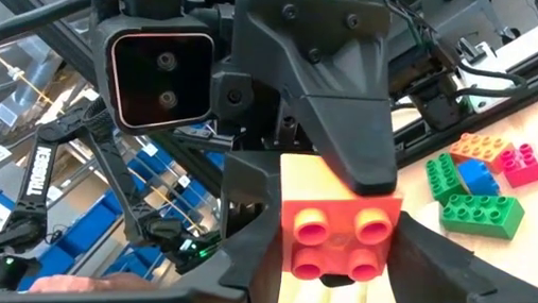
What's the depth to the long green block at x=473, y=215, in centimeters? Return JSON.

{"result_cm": 30.8}

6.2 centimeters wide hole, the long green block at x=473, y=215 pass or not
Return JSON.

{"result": true}

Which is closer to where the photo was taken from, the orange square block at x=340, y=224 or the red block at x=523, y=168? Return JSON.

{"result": "orange square block"}

